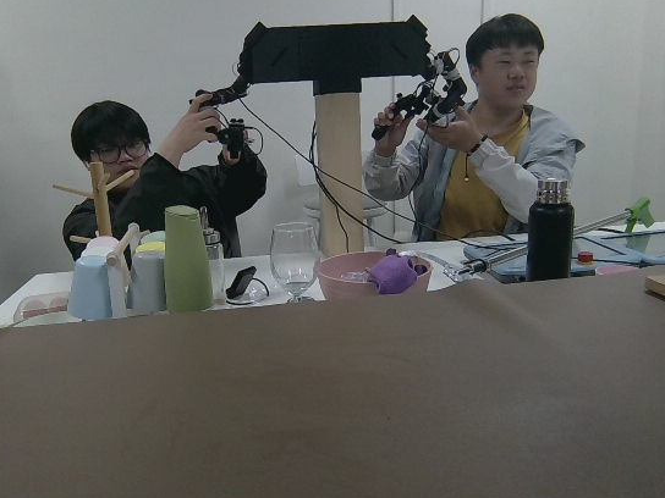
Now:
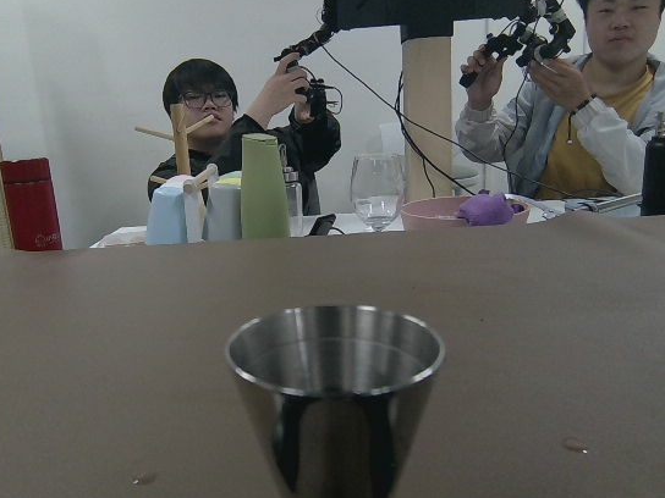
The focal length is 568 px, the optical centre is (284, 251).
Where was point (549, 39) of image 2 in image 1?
[444, 95]
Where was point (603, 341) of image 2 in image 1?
[487, 440]
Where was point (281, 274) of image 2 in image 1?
[207, 361]
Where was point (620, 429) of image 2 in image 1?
out of view
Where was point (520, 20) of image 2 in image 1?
[423, 79]
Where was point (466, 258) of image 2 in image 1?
[375, 338]
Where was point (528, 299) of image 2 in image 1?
[428, 391]
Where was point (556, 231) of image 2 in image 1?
[453, 303]
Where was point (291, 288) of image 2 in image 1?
[217, 381]
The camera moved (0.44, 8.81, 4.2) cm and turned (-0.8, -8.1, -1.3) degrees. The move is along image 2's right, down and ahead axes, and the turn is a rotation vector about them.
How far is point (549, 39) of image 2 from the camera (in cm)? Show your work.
Match in image 1: (444, 95)
Lens distortion: small
Corrected for the turn = (444, 95) rotated by (0.8, 8.1, 1.3) degrees = (540, 83)
Parallax in y = 83 - 39 = 44 px
Pixels from centre = 83 - 251 = -168 px
Depth = (focal length * move down - pixels from centre * move ahead) / parallax = (568 * 8.81 - (-168) * 4.2) / 44 = (5004.08 - (-705.6)) / 44 = 5709.68 / 44 = 129.8 cm
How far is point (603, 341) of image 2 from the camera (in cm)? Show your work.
Match in image 1: (487, 440)
Lens distortion: small
Corrected for the turn = (487, 440) rotated by (0.8, 8.1, 1.3) degrees = (577, 449)
Parallax in y = 449 - 341 = 108 px
Pixels from centre = 449 - 251 = 198 px
Depth = (focal length * move down - pixels from centre * move ahead) / parallax = (568 * 8.81 - 198 * 4.2) / 108 = (5004.08 - 831.6) / 108 = 4172.48 / 108 = 38.6 cm
